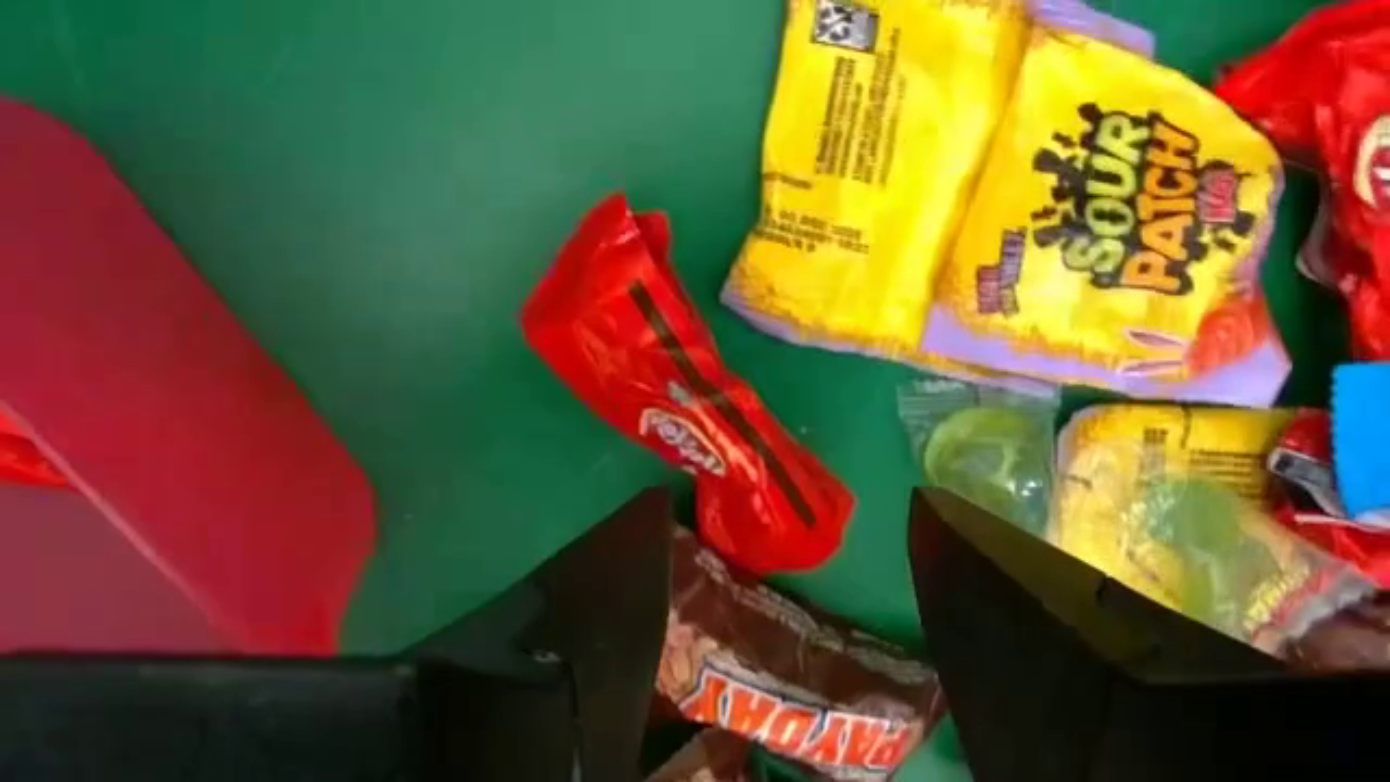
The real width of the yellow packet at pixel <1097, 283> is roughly 6cm.
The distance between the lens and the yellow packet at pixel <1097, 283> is 14cm.
